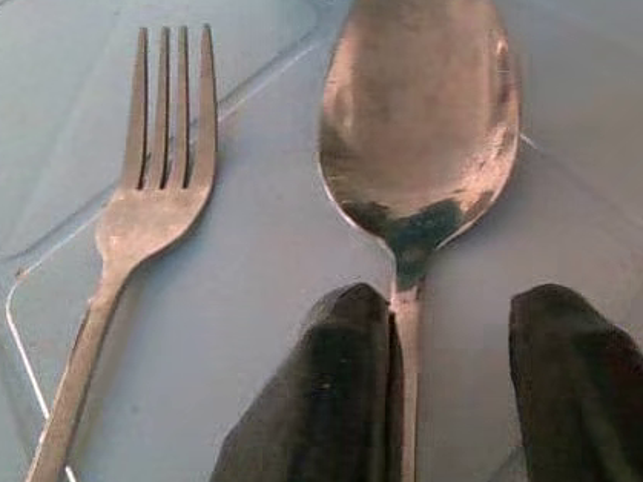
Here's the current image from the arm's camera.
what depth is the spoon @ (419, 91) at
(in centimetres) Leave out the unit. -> 12.1
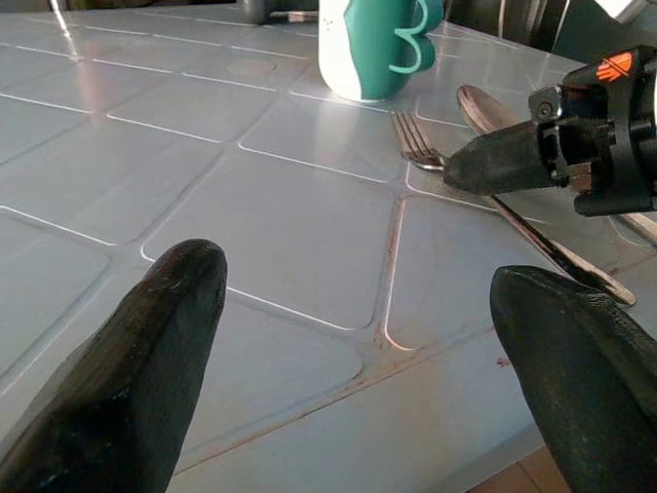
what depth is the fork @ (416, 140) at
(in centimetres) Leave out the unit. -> 27.5
